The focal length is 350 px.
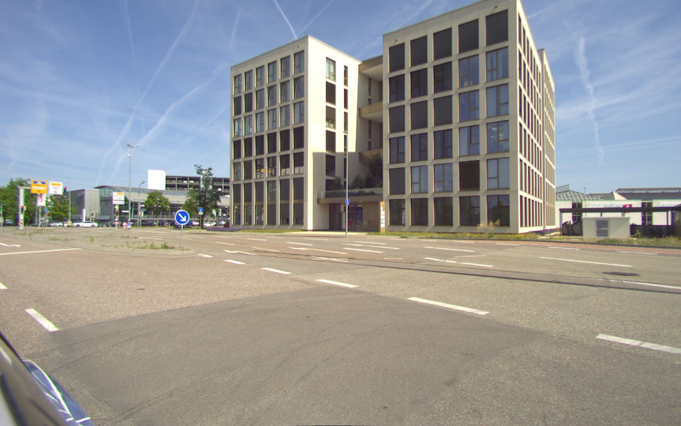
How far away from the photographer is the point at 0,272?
11619mm

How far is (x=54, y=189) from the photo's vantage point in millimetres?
51479

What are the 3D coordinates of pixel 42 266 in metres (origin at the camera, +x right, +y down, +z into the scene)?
(-10.83, 1.94, 13.07)

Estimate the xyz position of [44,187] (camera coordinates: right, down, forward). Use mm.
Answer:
(-41579, -3334, 50540)

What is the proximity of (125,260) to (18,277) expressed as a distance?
4.28 m

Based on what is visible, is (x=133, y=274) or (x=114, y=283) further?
(x=133, y=274)

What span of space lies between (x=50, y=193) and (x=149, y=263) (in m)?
51.2

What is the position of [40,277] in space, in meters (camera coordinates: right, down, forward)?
(-8.51, 1.83, 10.24)

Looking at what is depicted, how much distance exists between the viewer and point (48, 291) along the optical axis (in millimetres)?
7959

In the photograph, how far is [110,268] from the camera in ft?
39.3

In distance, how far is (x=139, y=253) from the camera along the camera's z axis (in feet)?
52.7

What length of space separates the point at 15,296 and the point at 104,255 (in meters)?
10.2

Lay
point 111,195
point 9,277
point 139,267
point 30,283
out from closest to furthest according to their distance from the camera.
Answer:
point 30,283 < point 9,277 < point 139,267 < point 111,195

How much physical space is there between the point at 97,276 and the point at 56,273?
2.12 metres

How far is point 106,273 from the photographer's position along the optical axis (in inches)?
421

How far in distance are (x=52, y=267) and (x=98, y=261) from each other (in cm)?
179

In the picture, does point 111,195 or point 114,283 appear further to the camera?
point 111,195

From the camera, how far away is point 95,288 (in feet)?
27.9

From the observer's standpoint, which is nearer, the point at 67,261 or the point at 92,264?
the point at 92,264

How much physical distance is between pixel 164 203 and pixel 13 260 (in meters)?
66.0

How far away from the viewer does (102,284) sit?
873 centimetres

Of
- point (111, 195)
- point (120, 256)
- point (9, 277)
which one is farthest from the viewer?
point (111, 195)

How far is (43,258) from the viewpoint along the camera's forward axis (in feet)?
51.2
